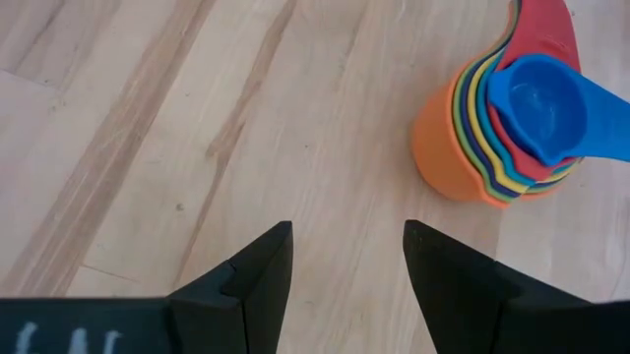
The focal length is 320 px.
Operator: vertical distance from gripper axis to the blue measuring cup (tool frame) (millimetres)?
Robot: up by 30
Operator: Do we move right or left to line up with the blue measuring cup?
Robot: right
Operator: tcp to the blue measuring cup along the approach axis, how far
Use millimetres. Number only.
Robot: 58
